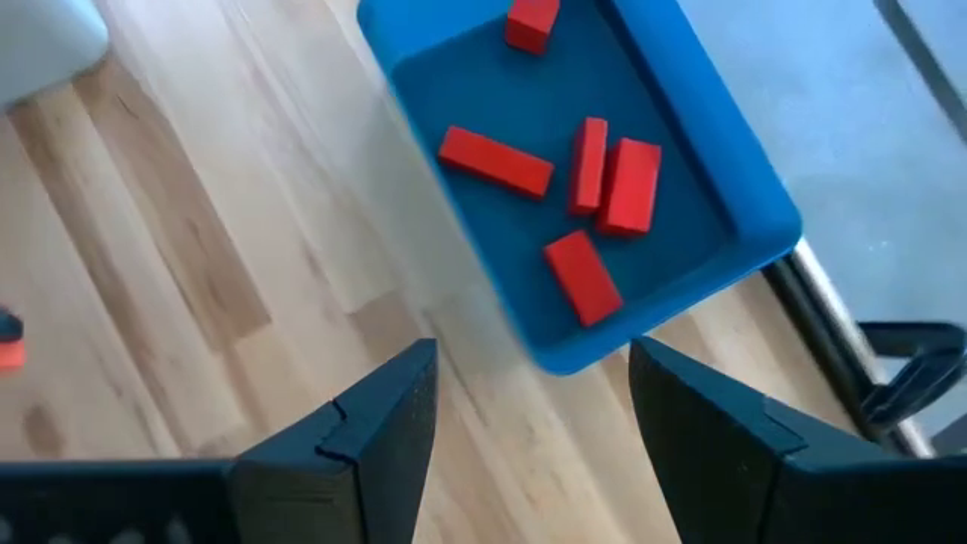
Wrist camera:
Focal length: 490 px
**how far ahead of the gripper tips is the tray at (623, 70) along its axis**
Counting only the direction the gripper points, the tray is ahead of the jaw tips by 30.4 centimeters.

**How far are the tips of the gripper jaws from the orange-red block at (623, 216)?**
The gap from the gripper tips to the orange-red block at (623, 216) is around 23.8 centimeters.

**vertical offset of the tray from the tool axis in the tool frame?**
Measured in the wrist cam image, the tray's vertical distance from the end effector's aim line is 7.0 centimeters up.

**What is the separation between the fingertips and the red block at (582, 274)?**
The straight-line distance between the gripper tips and the red block at (582, 274) is 22.8 centimeters.

**Left or right of the gripper: the tray?**
The tray lies to the gripper's right.

